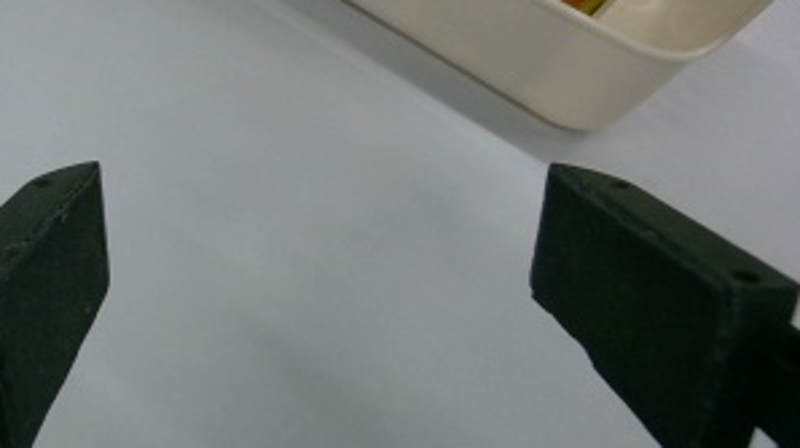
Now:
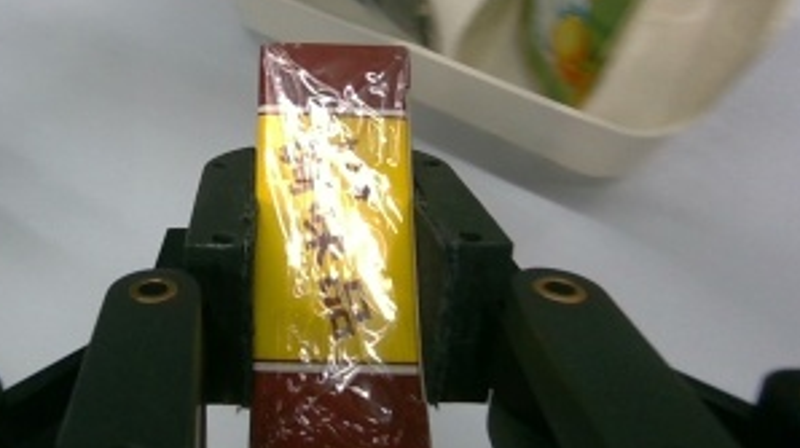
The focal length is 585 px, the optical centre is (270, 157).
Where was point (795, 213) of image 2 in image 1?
[751, 200]
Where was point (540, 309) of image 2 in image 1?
on the gripper
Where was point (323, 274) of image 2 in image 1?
out of view
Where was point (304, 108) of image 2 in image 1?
out of view
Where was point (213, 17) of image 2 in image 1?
out of view
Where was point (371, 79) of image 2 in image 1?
out of view
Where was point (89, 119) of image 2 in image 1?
out of view
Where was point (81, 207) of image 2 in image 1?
out of view
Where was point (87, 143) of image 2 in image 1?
out of view
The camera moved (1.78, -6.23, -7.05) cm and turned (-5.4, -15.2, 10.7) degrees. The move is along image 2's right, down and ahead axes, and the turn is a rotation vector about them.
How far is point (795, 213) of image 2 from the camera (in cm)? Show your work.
Same point in image 1: (751, 200)
Lens distortion: small
Corrected for the turn = (751, 200) rotated by (5.4, 15.2, -10.7) degrees = (1091, 11)
Disparity in x = 1091 - 795 = 296 px
Pixels from centre = 1091 - 270 = 821 px
Depth = (focal length * move right - pixels from centre * move ahead) / disparity = (585 * 1.78 - 821 * (-7.05)) / 296 = (1041.3 - (-5788.05)) / 296 = 6829.35 / 296 = 23.1 cm
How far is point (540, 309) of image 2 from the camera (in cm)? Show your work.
Same point in image 1: it moves with the camera, so can't triangulate
Depth by eye ~ 6.7 cm
